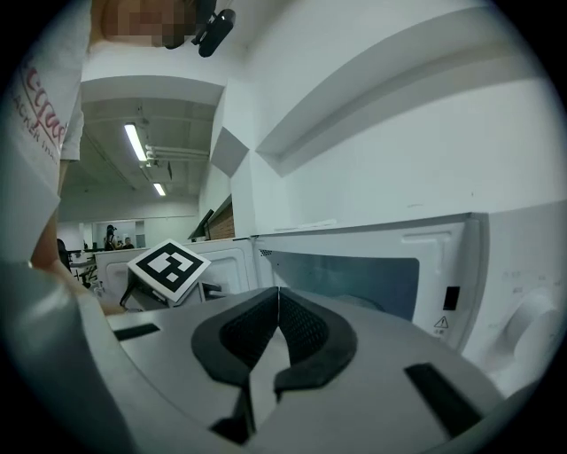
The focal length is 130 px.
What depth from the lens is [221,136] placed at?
656 mm

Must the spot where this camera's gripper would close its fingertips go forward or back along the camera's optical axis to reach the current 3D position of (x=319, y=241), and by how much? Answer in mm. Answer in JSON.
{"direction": "forward", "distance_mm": 56}

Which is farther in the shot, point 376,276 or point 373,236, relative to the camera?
point 376,276

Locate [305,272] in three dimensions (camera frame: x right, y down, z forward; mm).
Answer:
(72, 157, 408)

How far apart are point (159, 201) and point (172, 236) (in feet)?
4.470

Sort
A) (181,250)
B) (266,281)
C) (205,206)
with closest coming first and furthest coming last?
(181,250), (266,281), (205,206)

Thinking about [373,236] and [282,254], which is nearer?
[373,236]

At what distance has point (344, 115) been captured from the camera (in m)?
0.417

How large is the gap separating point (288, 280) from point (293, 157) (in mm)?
599

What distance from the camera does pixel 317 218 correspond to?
0.580 m

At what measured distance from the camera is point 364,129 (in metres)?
0.370

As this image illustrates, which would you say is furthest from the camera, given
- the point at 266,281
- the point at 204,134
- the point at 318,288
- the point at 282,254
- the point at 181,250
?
the point at 204,134

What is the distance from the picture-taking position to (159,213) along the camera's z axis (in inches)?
149.85

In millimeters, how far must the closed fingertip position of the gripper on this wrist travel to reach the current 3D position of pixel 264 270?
204

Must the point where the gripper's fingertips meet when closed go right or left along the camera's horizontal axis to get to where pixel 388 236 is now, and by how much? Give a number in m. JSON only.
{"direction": "right", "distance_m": 0.100}

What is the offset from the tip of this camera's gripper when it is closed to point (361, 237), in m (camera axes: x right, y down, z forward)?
(0.084, -0.039, 0.014)

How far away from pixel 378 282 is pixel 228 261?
39.8cm

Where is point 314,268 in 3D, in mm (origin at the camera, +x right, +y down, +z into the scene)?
(105, 151, 432)

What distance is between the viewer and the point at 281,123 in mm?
502

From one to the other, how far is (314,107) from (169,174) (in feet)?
13.545

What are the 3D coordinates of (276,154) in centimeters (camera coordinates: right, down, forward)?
(-3.5, -41.3, 75.4)

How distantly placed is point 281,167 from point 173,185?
15.339ft

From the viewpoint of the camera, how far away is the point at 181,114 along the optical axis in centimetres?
151.0

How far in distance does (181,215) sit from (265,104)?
5.182 m

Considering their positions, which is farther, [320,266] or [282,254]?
[320,266]

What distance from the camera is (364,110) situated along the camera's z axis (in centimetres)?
35.1

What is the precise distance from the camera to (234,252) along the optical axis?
0.273 metres
